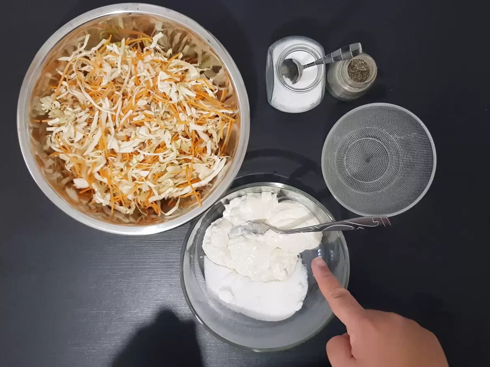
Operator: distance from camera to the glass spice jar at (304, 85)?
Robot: 42.7 cm
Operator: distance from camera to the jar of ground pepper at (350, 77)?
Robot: 41.9 cm
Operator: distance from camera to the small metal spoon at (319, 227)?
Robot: 37.9 cm
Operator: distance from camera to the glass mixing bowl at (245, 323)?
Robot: 43.3 cm
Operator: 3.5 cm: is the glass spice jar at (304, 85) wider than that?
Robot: yes
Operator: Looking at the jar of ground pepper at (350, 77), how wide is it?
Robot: 5.5 cm
